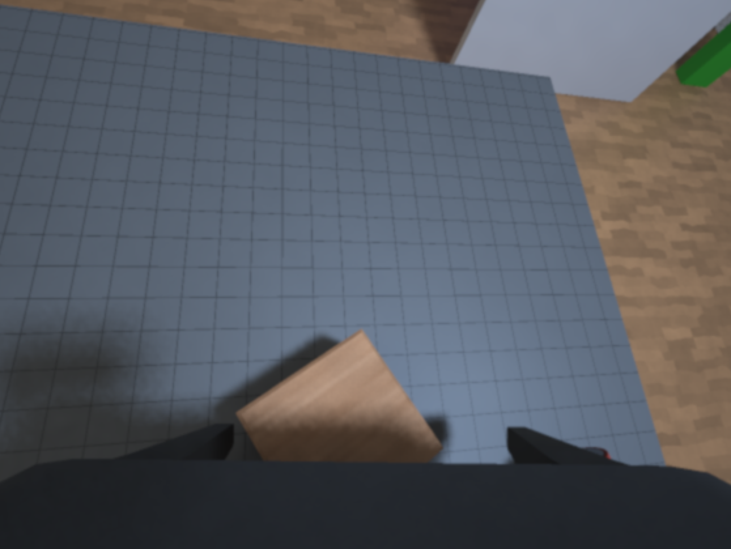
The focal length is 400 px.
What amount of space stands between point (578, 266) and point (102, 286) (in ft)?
0.803

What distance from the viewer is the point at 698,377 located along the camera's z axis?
3.658ft

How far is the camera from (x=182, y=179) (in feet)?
0.652

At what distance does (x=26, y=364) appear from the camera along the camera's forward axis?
0.521ft

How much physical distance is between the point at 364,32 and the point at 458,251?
1.357 meters

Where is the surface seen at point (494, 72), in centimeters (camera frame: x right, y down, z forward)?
(9.0, -14.0, 27.3)

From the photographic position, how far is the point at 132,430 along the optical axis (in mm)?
158

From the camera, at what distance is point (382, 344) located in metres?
0.190

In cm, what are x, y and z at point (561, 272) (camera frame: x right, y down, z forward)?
(11.2, -0.1, 22.6)

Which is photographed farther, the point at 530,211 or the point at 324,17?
the point at 324,17

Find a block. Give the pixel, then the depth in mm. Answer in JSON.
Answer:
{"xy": [340, 412], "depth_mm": 142}

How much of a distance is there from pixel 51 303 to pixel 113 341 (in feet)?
0.099

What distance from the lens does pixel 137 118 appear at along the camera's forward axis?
20.5cm

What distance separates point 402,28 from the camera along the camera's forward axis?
4.462 feet

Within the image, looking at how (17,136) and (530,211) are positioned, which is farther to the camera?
(530,211)

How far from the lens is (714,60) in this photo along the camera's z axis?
4.832 ft

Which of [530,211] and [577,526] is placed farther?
[530,211]

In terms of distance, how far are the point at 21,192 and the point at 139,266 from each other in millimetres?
63
